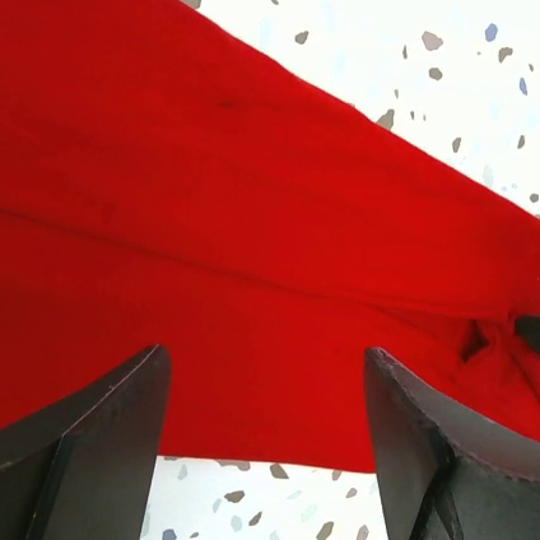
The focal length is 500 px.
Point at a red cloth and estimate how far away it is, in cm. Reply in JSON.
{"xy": [110, 182], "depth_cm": 22.2}
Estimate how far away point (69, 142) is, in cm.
21.0
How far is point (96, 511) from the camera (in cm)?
9.1
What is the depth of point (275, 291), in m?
0.28
